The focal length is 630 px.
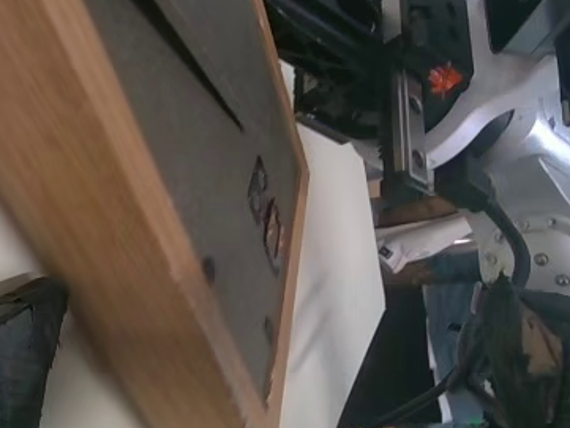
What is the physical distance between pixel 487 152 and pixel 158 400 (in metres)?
0.178

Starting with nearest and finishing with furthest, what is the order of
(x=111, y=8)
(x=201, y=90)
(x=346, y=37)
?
1. (x=111, y=8)
2. (x=201, y=90)
3. (x=346, y=37)

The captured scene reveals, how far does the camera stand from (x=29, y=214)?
3.61 inches

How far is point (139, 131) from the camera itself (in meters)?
0.089

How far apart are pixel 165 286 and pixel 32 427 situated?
0.028 m

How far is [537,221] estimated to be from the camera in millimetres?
258

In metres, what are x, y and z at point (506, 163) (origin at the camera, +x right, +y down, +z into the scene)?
(0.086, -0.019, 0.256)

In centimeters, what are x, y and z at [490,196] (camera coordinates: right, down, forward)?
(8.1, -0.7, 25.7)

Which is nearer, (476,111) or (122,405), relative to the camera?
(122,405)

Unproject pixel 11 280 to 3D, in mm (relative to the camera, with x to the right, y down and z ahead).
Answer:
(-43, 11, 95)

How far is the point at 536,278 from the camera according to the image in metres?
0.258

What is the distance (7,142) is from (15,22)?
0.061 ft

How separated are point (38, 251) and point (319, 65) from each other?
13.2 centimetres

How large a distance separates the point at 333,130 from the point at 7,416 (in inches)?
7.16

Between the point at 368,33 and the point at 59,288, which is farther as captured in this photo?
the point at 368,33

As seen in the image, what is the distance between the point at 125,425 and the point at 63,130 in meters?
0.071

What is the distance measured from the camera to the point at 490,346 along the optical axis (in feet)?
0.333

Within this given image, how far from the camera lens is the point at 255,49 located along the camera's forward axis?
0.549 ft

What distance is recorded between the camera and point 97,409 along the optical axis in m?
0.116

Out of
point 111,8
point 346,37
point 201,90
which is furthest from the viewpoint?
point 346,37

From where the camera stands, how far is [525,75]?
0.205m

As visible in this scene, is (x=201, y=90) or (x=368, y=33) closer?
(x=201, y=90)

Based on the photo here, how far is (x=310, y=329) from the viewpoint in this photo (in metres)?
0.320
